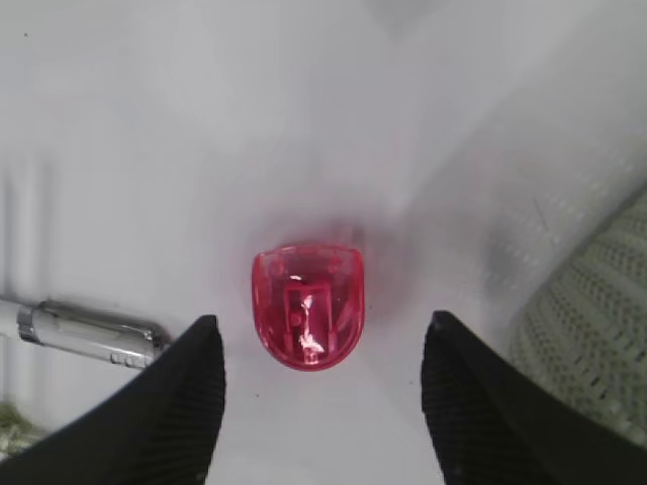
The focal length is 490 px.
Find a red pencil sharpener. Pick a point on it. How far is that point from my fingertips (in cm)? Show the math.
Where the fingertips would meet: at (320, 327), depth ~ 12.1 cm
Red pencil sharpener: at (306, 287), depth ~ 15.9 cm
Ahead = object depth - fingertip depth = 15.9 - 12.1 = 3.8 cm
Right of the fingertips ~ -0.5 cm
Down from the fingertips ~ -0.5 cm
Distance = sqrt(ahead**2 + right**2 + down**2) = sqrt(3.8**2 + (-0.5)**2 + (-0.5)**2) = 3.9 cm
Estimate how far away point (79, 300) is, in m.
0.18
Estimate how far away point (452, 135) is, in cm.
16.0
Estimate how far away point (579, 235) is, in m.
0.17
